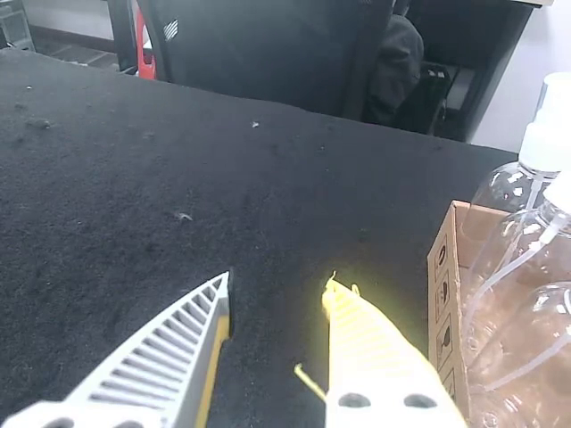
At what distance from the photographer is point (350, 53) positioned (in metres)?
0.55

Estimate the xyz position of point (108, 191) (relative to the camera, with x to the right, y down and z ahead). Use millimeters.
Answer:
(-134, -15, 327)

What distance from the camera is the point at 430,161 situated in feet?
1.33

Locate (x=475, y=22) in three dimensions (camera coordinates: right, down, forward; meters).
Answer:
(0.759, -0.706, 1.537)

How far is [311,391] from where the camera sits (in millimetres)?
218

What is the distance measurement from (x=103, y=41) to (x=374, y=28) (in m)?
1.87

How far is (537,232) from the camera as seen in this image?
0.636ft

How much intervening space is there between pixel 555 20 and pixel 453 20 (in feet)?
1.17

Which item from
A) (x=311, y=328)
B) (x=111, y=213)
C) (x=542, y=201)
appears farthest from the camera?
(x=111, y=213)

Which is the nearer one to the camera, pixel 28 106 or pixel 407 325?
pixel 407 325

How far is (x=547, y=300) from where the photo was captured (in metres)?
0.18

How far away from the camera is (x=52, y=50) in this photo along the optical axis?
6.551 ft

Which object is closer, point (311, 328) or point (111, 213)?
point (311, 328)

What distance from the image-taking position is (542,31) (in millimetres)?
1510

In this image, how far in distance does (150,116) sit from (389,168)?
248 millimetres

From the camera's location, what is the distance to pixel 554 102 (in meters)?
0.18

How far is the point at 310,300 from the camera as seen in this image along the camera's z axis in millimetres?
263

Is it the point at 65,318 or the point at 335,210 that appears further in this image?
the point at 335,210

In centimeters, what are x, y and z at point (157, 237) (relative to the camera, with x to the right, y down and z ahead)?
(-8.5, 2.0, 29.3)

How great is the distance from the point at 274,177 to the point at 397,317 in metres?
0.16

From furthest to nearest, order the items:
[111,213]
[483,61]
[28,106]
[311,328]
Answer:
[483,61]
[28,106]
[111,213]
[311,328]

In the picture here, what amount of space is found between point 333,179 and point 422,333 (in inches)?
6.26

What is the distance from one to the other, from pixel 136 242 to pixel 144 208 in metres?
0.04
